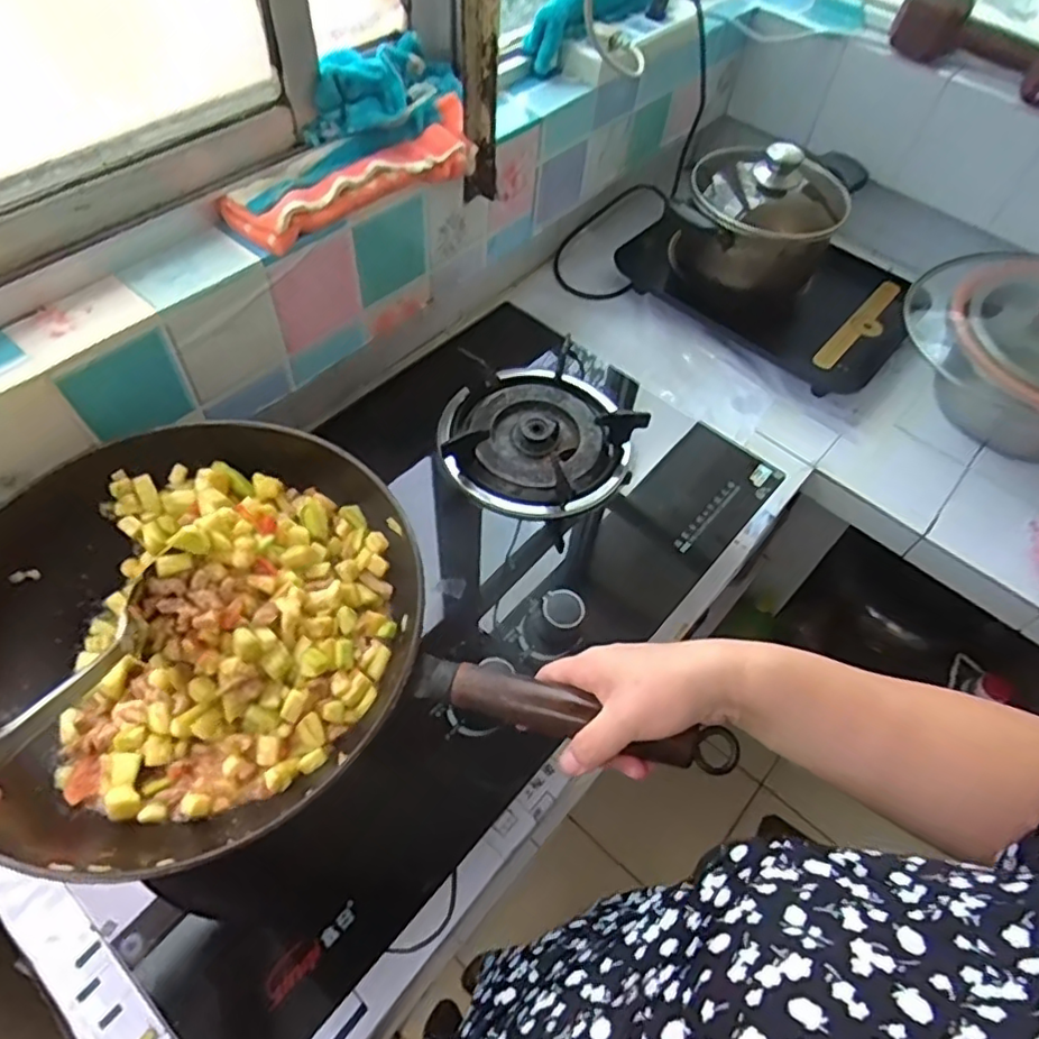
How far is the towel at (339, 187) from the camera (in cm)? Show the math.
Edge pixels: (228, 228), (463, 121)
Real size ~ 24.6 cm
Size in the image = sqrt((463 - 228)**2 + (228 - 121)**2) = 258 px
Focal length ~ 680 px
Depth = focal length * real size / size in the image = 680 * 24.6 / 258 = 64.8 cm
